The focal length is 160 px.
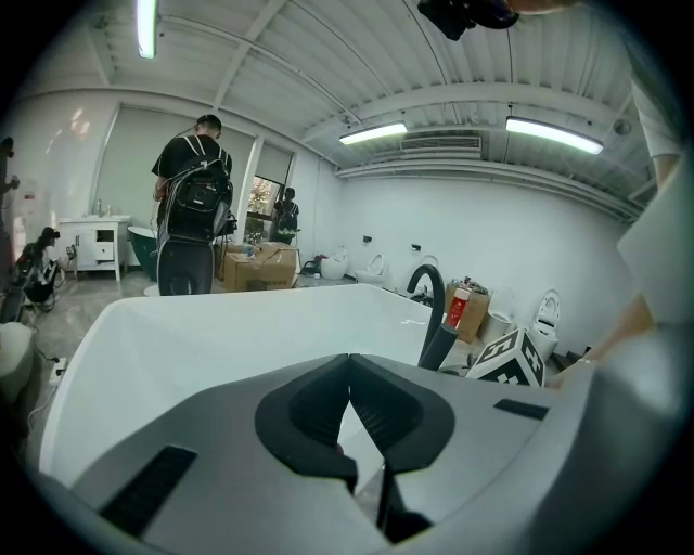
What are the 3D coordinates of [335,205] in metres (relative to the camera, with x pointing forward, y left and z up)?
(5.359, 0.531, 2.371)

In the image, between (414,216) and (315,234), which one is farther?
(315,234)

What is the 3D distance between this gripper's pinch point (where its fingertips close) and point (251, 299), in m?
0.824

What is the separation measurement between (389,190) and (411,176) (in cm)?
72.8

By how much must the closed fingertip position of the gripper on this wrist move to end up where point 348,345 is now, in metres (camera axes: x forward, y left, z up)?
(1.208, 0.029, -0.547)

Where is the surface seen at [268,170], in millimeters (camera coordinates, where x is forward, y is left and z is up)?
(3645, 2189, 2749)

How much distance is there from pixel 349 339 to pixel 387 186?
4437 mm

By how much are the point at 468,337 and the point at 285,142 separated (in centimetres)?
608.2

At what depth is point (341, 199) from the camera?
5.463 m

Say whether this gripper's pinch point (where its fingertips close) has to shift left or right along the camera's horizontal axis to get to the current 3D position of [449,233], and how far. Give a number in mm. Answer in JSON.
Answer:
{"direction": "right", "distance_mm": 2257}

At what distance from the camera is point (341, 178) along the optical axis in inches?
205.93

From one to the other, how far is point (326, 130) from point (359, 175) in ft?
6.475

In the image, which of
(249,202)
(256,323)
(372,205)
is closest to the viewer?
(256,323)

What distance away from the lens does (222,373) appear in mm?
633

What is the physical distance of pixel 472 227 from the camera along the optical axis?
306.9 centimetres

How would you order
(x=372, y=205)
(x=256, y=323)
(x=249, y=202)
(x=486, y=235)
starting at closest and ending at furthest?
(x=256, y=323) < (x=486, y=235) < (x=249, y=202) < (x=372, y=205)

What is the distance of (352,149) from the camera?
12.900 feet

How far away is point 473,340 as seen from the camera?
92.99 inches

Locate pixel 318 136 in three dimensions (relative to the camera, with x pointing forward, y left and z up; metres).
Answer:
(3.230, 0.795, 3.354)

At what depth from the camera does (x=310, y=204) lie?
469.2 cm

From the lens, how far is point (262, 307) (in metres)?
0.785

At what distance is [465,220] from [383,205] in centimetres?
223.3

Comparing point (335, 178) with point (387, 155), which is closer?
point (387, 155)

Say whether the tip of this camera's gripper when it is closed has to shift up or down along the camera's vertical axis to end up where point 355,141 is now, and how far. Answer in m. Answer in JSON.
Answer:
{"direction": "up", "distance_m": 2.966}

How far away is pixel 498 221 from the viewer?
8.880 ft

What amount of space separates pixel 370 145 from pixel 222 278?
15.031 ft

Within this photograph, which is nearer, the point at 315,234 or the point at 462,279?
the point at 462,279
